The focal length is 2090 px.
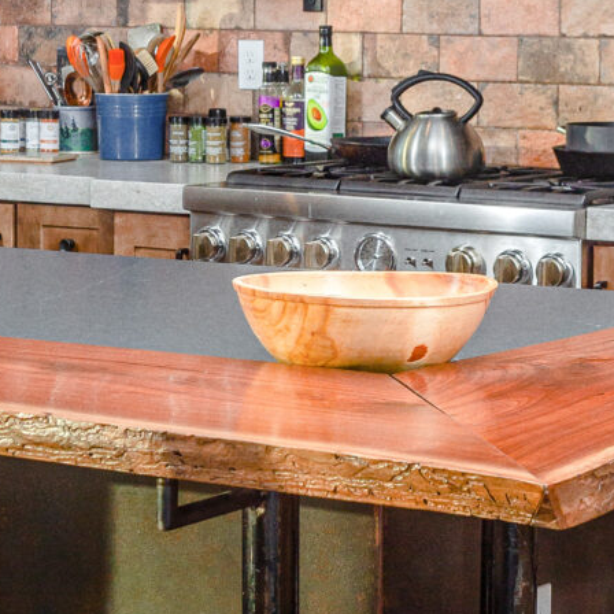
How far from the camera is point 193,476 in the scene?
1802mm

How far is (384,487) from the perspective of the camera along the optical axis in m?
1.73

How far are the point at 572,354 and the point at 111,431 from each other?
0.65 m

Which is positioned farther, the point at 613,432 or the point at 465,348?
the point at 465,348

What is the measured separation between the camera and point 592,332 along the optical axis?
8.51 ft

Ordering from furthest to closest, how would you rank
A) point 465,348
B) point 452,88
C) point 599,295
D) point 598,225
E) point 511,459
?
point 452,88 → point 598,225 → point 599,295 → point 465,348 → point 511,459

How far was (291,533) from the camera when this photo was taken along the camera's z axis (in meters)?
2.07

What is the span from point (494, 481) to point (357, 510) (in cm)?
54

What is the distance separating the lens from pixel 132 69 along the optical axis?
552cm

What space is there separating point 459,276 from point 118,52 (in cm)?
337

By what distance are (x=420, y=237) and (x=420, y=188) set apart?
12 centimetres

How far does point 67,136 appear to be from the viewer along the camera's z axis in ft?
18.6

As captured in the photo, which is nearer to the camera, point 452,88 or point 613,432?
point 613,432

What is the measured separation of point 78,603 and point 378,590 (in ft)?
1.30

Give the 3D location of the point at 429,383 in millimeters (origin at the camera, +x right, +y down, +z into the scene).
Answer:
(121, 76, 2092)

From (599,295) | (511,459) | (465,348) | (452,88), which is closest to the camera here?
(511,459)

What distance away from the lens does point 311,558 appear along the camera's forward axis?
222 cm

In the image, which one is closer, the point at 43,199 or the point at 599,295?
the point at 599,295

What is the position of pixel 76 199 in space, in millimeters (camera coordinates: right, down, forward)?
(-555, -259, 5024)

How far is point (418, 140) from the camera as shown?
4.78 meters

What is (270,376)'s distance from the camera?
2.13m

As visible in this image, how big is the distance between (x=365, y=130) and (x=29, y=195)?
0.96 m

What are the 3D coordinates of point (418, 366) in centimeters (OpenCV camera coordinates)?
(12, 6, 218)
